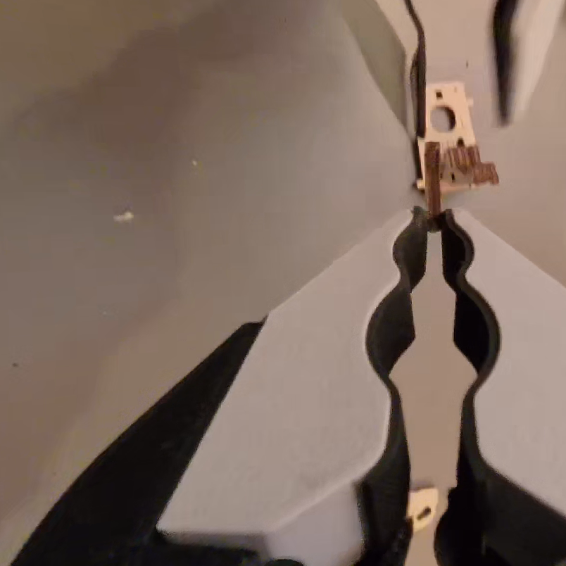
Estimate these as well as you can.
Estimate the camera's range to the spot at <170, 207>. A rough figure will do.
Around 24 cm
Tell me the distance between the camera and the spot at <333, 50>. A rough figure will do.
Around 24 cm
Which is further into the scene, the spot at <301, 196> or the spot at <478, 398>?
The spot at <301, 196>
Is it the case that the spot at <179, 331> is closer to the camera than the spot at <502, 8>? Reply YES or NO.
NO
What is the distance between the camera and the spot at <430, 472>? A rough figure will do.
Around 26 cm
